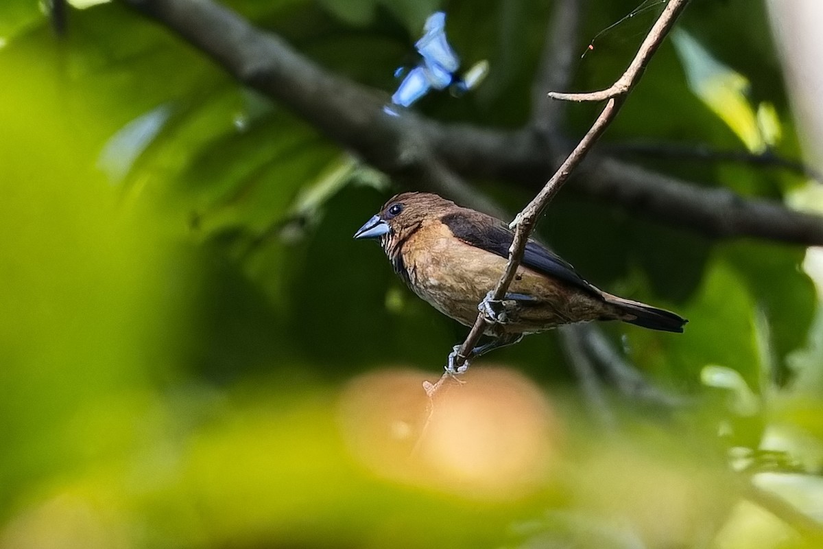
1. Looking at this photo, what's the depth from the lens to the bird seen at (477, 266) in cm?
Maybe 46 centimeters.
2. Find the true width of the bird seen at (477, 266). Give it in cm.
The bird seen at (477, 266): about 5 centimeters.
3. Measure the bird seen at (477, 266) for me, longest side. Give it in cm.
Looks like 10 centimeters.
